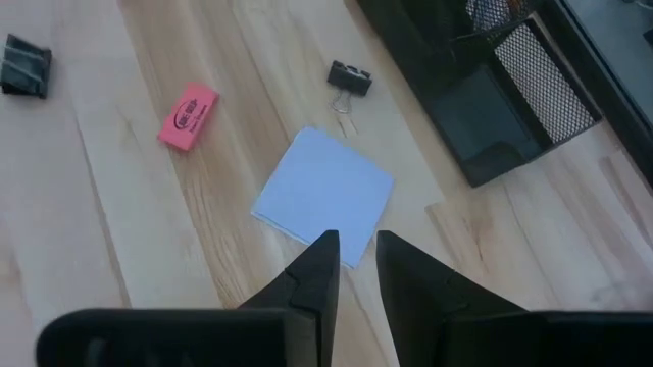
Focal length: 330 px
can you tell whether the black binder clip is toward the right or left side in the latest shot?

left

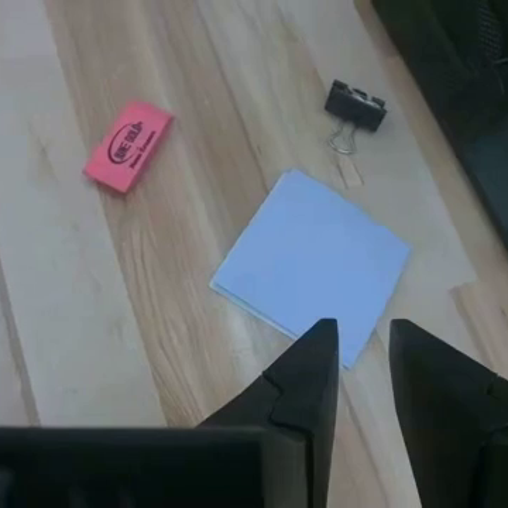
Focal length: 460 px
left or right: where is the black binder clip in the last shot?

right

